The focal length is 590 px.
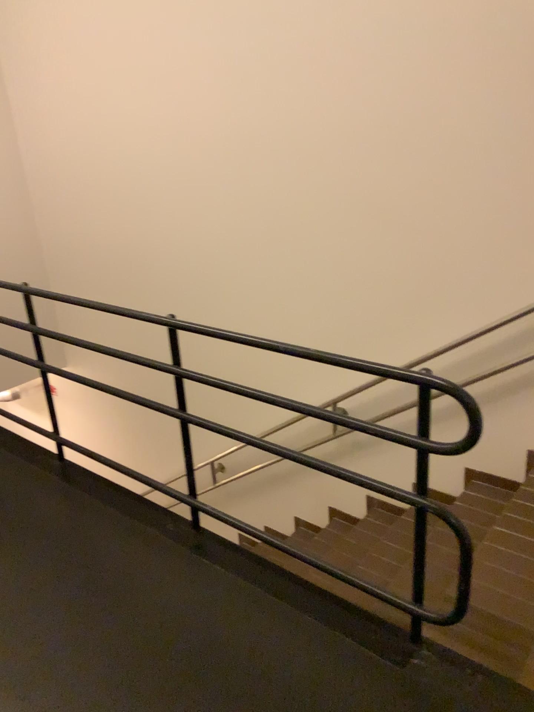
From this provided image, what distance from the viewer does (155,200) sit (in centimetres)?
364

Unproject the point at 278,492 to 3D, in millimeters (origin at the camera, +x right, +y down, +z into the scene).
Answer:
(80, 937, 3830)

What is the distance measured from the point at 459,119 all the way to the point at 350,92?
523 millimetres

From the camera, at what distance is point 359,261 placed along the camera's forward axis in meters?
2.87

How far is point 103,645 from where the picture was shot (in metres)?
1.83

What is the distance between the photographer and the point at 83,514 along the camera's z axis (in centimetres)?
247

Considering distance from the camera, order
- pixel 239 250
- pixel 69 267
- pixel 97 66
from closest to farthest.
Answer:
pixel 239 250 → pixel 97 66 → pixel 69 267

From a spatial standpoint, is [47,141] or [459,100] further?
[47,141]

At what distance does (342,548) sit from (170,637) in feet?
4.28

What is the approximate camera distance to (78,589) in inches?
81.1

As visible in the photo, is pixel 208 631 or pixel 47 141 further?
pixel 47 141

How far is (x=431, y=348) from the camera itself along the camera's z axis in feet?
9.21

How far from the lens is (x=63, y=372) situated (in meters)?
2.44

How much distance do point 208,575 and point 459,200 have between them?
5.84ft

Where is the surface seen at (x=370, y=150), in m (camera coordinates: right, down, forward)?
(0.46, -0.88, 2.63)

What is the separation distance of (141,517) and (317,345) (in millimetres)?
1303

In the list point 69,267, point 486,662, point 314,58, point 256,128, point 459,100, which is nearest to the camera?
point 486,662

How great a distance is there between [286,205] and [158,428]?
7.06 ft

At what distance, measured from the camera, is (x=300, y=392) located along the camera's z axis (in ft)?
10.8

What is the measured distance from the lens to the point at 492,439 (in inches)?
110

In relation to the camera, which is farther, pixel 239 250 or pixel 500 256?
pixel 239 250

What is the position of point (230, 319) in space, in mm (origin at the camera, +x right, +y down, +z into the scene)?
(-212, -172, 3570)

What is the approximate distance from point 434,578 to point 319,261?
5.19ft
